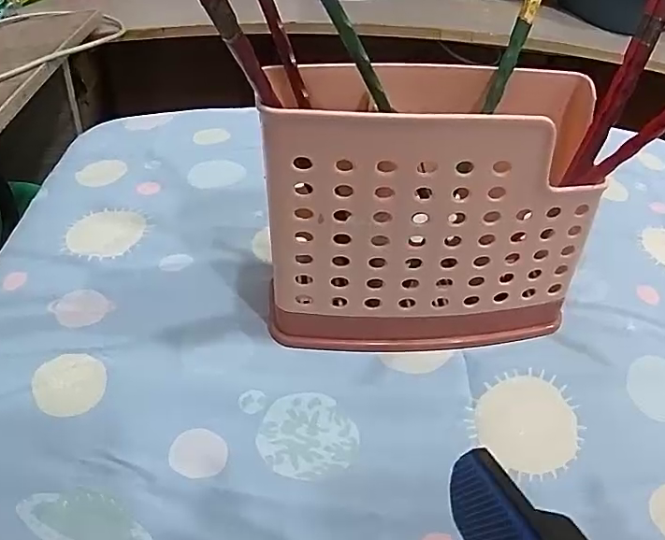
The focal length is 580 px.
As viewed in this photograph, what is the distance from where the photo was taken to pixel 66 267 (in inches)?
14.67

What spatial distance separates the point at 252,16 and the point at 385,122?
549mm

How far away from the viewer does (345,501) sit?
25.9cm

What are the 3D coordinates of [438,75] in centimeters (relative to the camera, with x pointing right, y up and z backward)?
(6.0, 10.4, -29.5)

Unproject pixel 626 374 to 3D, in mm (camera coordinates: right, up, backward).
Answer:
(185, -61, -321)

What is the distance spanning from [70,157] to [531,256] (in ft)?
1.36

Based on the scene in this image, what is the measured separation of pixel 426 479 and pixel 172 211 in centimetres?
27.5

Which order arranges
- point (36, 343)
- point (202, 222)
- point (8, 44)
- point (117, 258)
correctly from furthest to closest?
point (8, 44) → point (202, 222) → point (117, 258) → point (36, 343)

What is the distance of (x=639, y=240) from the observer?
1.390 feet

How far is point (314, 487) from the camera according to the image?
0.866 feet

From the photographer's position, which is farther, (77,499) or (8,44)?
(8,44)

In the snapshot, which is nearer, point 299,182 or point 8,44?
point 299,182

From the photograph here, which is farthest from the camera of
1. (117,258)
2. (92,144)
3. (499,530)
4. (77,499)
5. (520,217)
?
(92,144)

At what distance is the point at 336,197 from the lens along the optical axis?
0.887 ft

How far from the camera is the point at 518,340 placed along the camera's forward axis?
1.114ft

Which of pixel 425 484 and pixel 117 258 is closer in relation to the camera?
pixel 425 484

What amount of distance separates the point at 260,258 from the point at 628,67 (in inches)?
10.49

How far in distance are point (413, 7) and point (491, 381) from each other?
2.067 ft

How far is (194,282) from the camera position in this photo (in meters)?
0.37

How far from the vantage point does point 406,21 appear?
2.344 ft

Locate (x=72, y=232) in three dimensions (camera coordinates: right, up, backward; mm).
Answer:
(-196, 30, -405)

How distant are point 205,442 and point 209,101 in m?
0.70

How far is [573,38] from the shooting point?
0.75 meters
